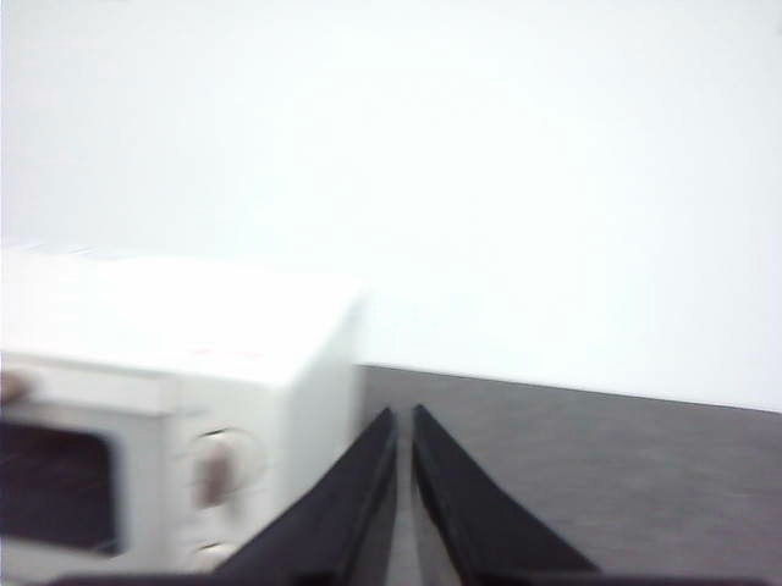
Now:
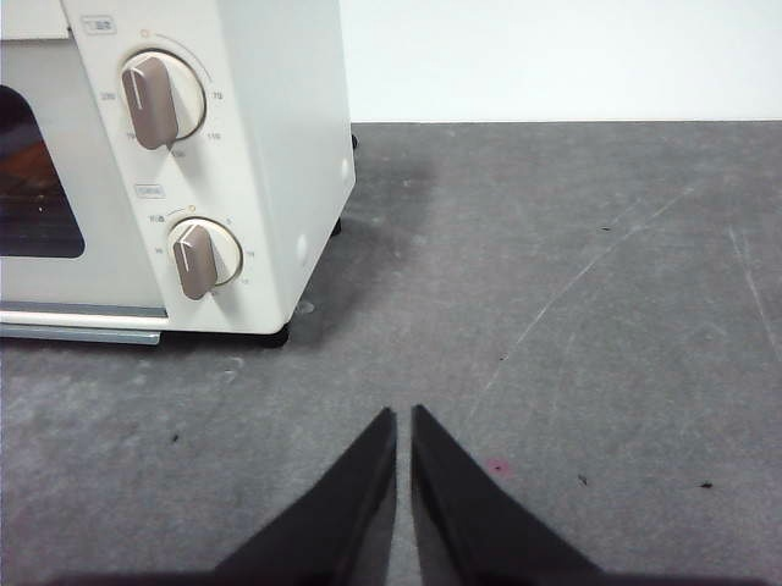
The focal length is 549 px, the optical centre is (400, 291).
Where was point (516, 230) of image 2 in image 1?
hidden
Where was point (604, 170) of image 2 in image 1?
[562, 449]
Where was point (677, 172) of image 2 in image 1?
[625, 460]
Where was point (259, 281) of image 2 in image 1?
out of view
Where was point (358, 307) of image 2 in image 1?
out of view
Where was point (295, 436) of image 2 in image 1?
out of view
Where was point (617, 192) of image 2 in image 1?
[573, 477]
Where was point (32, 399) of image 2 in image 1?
out of view
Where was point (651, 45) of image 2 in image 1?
[603, 336]
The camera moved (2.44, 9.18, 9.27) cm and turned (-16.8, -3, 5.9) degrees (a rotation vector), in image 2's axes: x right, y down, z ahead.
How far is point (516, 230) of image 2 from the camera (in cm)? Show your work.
In image 1: hidden, so can't triangulate
Estimated depth: about 45.5 cm
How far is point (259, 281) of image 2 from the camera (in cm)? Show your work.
In image 1: out of view, so can't triangulate
Estimated depth: about 28.1 cm
